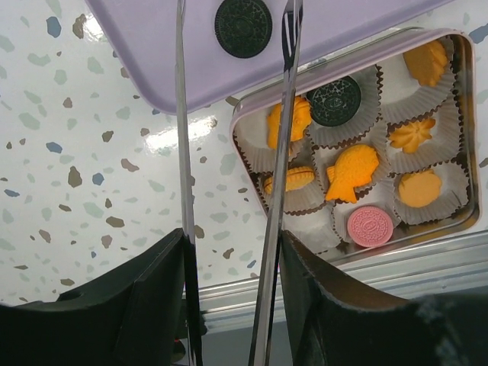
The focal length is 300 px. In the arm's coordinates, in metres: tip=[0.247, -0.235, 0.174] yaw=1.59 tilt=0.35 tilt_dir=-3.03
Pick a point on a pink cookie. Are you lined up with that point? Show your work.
Pink cookie: pixel (370, 225)
Going straight down, the gripper lands at: (242, 145)
Error right in the picture ~ 0.131 m
Error up in the picture ~ -0.089 m
Picture right, in the arm's axes = (cos(yaw), sin(yaw)) = (cos(1.59), sin(1.59)) = (-0.019, 1.000)
Picture up, in the arm's axes = (-sin(yaw), cos(yaw)) = (-1.000, -0.019)
Move = error right * picture right + error up * picture up = 0.131 * (-0.019, 1.000) + (-0.089) * (-1.000, -0.019) = (0.087, 0.133) m
Target = tip + move = (0.247, -0.235) + (0.087, 0.133) = (0.334, -0.102) m
Length of the move = sqrt(0.087**2 + 0.133**2) = 0.159 m
Lined up (within 0.02 m)? 0.159 >= 0.02, so no
